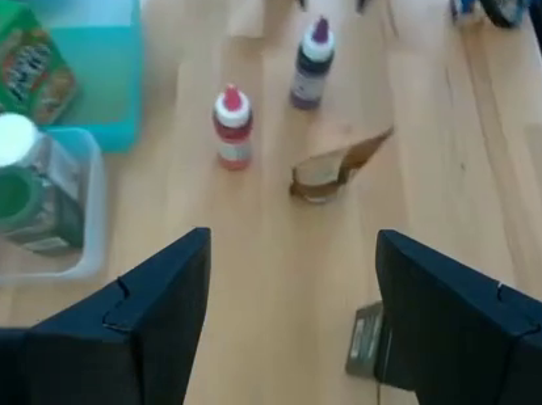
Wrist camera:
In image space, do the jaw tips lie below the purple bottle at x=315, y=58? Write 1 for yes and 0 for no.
1.
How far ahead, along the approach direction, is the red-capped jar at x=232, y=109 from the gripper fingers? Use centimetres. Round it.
I'd say 24cm.
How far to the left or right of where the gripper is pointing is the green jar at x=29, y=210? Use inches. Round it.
Estimate: 7in left.
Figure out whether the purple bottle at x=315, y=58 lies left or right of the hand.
Looks like right.
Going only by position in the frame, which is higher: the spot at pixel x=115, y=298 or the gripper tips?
The gripper tips are higher in the frame.
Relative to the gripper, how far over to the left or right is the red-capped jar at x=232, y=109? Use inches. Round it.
For the red-capped jar at x=232, y=109: 1in left.
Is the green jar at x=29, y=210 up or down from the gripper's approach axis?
Move down.
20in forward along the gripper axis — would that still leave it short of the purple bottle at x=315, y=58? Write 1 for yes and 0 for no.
0
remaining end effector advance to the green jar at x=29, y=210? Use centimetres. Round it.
Around 17cm forward.
